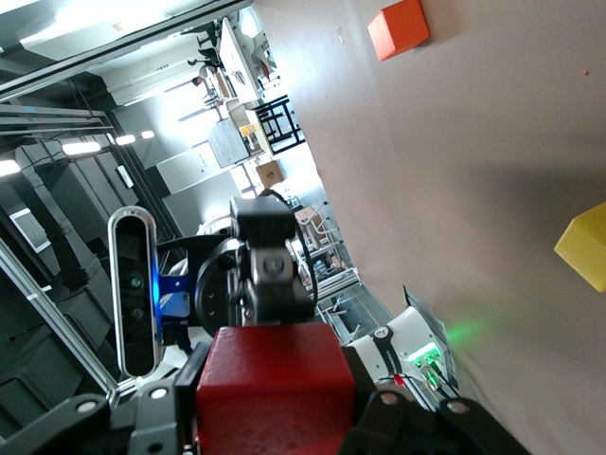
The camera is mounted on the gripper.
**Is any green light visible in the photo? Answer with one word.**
Yes

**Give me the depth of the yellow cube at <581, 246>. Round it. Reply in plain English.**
The yellow cube at <581, 246> sits about 12in away.

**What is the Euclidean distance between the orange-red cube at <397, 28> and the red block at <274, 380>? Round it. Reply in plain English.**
Estimated: 17in.

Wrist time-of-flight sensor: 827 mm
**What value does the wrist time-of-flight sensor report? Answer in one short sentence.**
The wrist time-of-flight sensor reports 827 mm.

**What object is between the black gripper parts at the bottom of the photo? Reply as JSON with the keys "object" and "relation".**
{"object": "red block", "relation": "between the black gripper parts"}

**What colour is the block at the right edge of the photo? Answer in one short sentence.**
The block at the right edge is yellow.

